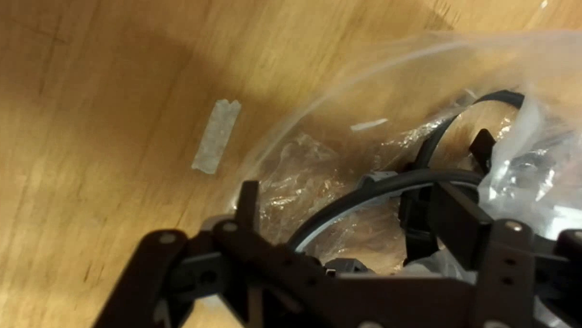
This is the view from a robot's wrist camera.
### Which is nearer to the camera, would you say: the spot at (366, 173) or the spot at (252, 218)?
spot at (252, 218)

### Is the spot at (256, 148) nearer the camera than the spot at (444, 238) is?
no

### the spot at (558, 265) further from lens than the spot at (29, 15)
no

